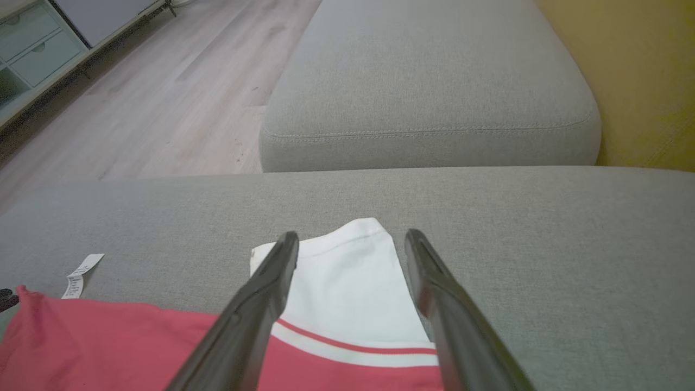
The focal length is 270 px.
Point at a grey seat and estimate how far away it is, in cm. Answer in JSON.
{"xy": [433, 83], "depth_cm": 41.0}
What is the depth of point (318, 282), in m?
0.23
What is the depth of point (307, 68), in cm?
50.9
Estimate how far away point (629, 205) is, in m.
0.24
